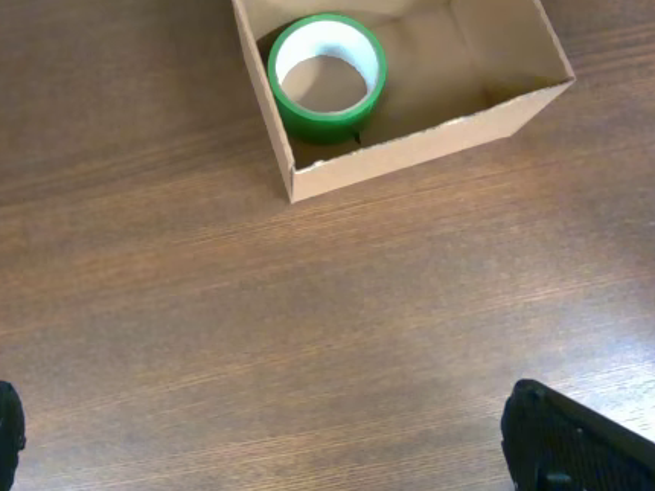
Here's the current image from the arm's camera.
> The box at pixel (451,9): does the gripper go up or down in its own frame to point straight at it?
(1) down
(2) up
2
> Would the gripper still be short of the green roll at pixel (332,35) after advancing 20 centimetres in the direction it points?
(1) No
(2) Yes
2
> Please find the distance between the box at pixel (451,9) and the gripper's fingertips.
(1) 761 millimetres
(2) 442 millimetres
2
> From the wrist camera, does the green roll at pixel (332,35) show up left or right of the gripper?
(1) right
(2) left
1
